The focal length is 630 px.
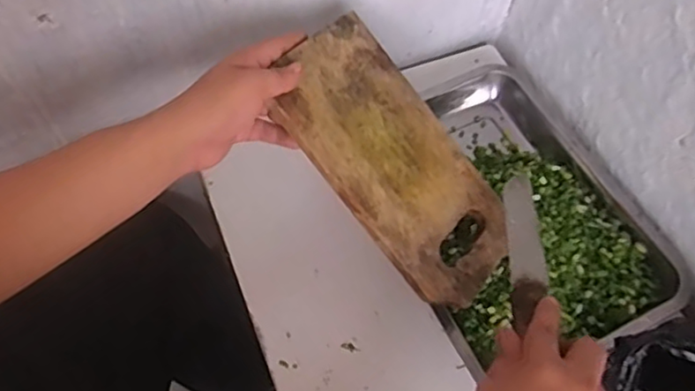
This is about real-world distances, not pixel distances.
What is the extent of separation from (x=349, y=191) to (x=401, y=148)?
81mm

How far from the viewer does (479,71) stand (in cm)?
77.6

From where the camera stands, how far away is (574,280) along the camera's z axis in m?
0.656

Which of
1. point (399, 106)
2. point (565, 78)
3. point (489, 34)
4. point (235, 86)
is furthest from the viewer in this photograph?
point (489, 34)

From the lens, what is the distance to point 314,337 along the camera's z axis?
649 millimetres

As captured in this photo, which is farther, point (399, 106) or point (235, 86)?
point (399, 106)

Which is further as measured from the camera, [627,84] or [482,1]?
[482,1]

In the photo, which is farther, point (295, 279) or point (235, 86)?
point (295, 279)

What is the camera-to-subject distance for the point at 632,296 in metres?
0.654

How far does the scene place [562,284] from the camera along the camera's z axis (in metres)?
0.651

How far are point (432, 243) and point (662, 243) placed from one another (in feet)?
0.908

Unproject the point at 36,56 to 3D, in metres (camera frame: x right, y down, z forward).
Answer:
(-0.286, -0.128, 0.559)

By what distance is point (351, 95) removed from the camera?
22.99 inches

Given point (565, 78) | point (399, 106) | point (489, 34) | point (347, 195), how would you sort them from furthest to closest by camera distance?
point (489, 34)
point (565, 78)
point (399, 106)
point (347, 195)

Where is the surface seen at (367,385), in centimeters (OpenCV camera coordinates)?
(1.9, 18.6, 62.5)

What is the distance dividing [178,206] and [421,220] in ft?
1.373

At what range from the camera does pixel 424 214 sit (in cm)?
58.8

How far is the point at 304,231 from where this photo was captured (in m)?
0.706

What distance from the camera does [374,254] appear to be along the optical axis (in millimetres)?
694

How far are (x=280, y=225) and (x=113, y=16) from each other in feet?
0.931

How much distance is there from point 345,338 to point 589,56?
40.9cm

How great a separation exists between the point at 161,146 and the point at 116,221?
7.1cm

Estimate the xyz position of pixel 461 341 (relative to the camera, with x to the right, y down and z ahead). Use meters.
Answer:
(0.114, 0.146, 0.644)
